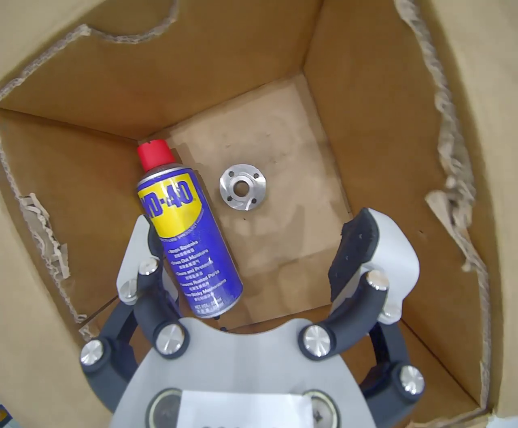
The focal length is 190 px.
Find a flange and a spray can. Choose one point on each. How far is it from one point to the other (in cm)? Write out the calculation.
Flange: pixel (243, 187), depth ≈ 24.1 cm
Spray can: pixel (188, 235), depth ≈ 19.3 cm
Difference across the image ≈ 7.5 cm
Depth difference = 24.1 − 19.3 = 4.8 cm
Distance = √(difference across the image² + depth difference²) = √(7.5² + 4.8²) = 8.9 cm
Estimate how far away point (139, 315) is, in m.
0.069
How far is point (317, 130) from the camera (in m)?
0.224
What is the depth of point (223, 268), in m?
0.208
